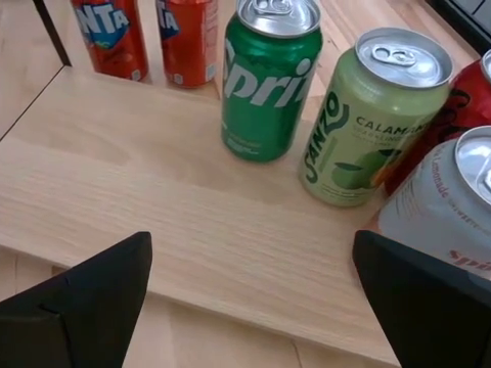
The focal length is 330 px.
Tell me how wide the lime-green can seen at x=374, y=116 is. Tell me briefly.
That'd be about 6.2 cm.
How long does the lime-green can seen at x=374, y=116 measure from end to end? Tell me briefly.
close to 13.0 cm
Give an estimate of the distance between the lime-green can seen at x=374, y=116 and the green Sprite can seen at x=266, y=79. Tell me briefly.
Roughly 7.0 cm.
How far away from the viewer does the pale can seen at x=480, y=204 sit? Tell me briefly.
Looks like 13.8 cm.
